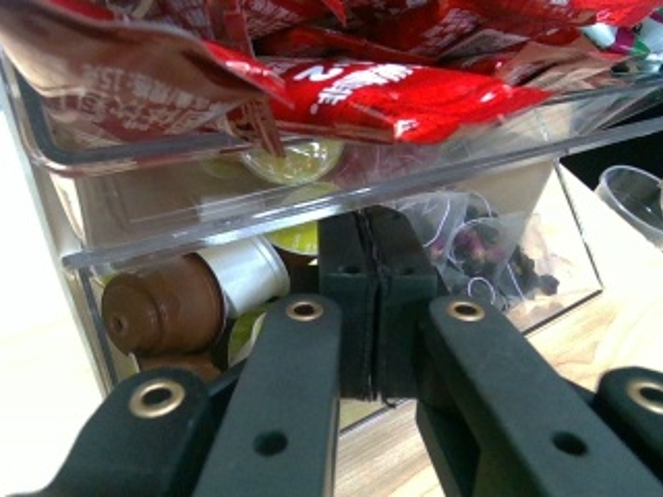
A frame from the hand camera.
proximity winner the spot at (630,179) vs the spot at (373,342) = spot at (373,342)
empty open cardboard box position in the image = not in the image
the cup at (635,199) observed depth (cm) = 33
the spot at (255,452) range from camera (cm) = 5
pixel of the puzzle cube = puzzle cube not visible
